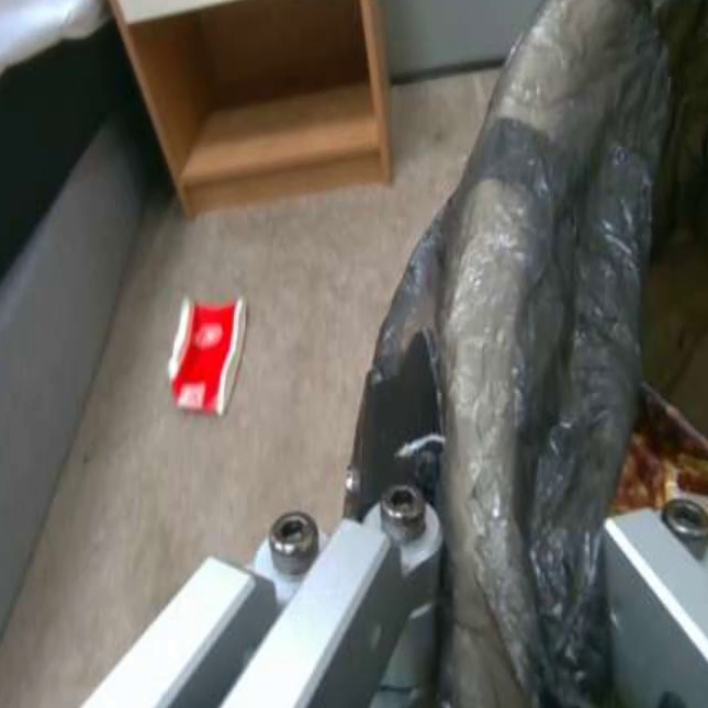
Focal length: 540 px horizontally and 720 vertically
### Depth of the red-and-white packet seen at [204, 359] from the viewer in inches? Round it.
About 30in.

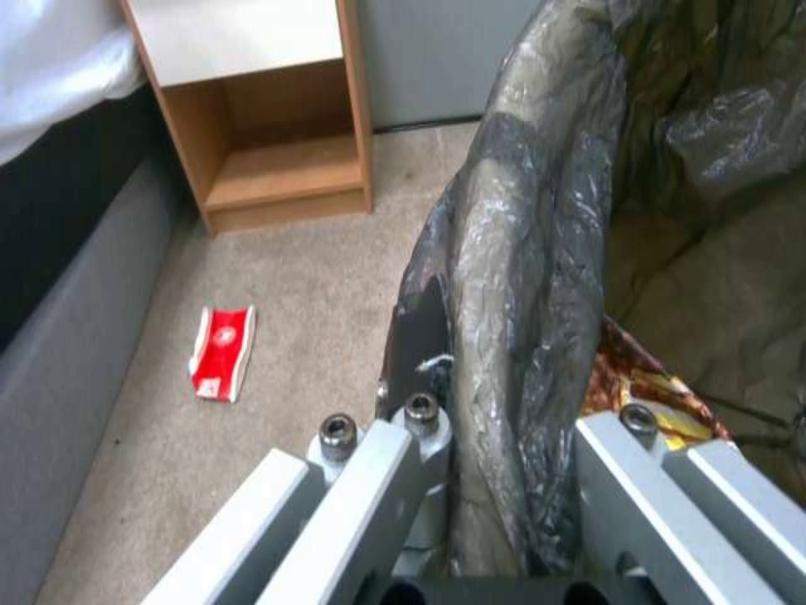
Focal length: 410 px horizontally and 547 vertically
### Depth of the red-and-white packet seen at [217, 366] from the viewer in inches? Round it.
About 28in.

